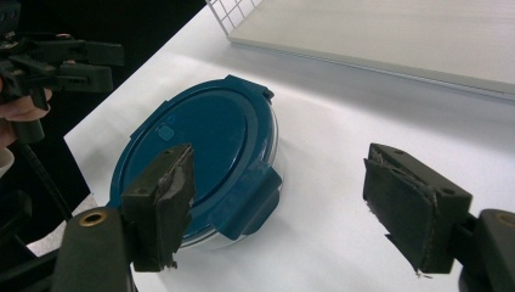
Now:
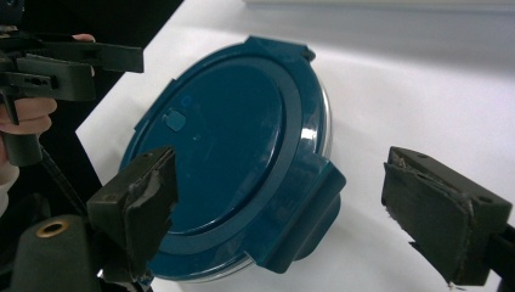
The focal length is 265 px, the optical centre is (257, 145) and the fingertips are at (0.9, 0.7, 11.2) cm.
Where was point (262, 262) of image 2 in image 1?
[221, 230]
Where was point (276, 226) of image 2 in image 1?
[231, 207]
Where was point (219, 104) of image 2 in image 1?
[200, 123]
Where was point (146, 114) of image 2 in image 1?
[141, 126]
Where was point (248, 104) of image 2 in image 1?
[221, 125]
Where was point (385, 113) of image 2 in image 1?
[324, 140]
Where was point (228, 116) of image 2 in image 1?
[206, 132]
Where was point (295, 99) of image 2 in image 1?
[255, 124]
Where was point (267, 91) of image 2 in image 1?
[235, 117]
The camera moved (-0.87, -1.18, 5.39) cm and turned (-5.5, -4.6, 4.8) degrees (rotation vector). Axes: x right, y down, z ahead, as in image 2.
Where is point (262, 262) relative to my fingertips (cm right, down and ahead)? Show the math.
In image 1: (221, 230)
Lens distortion: small
Without the rotation = (221, 230) rotated by (5.5, 4.6, -4.8) degrees = (249, 204)
Disparity in y = 204 - 262 = -58 px
Pixels from centre = 204 - 145 = 59 px
Depth = (focal length × move down - pixels from centre × move ahead) / disparity = (265 × (-1.18) - 59 × 5.39) / (-58) = (-312.7 - 318.01) / (-58) = -630.71 / (-58) = 10.9 cm
Right of the camera = (x - centre x) × depth / focal length = (262 - 257) × 10.9 / 265 = 0.2 cm
Down from the camera = (y - centre y) × depth / focal length = (262 - 145) × 10.9 / 265 = 4.8 cm
From the fingertips = (right, down, depth) - fingertips = (0.2, 4.8, 10.9) - (0.9, 0.7, 11.2) = (-0.7, 4.1, -0.3) cm
Between the fingers? no
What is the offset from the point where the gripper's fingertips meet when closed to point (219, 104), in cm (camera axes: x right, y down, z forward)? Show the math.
In image 1: (200, 123)
Lens distortion: small
Without the rotation = (200, 123) rotated by (5.5, 4.6, -4.8) degrees = (219, 102)
Disparity in y = 102 - 104 = -2 px, too small to triangulate
Depth ≈ 15.9 cm
Right of the camera = (x - centre x) × depth / focal length = (219 - 257) × 15.9 / 265 = -2.3 cm
Down from the camera = (y - centre y) × depth / focal length = (104 - 145) × 15.9 / 265 = -2.5 cm
From the fingertips = (right, down, depth) - fingertips = (-2.3, -2.5, 15.9) - (0.9, 0.7, 11.2) = (-3.2, -3.2, 4.7) cm
Between the fingers? no
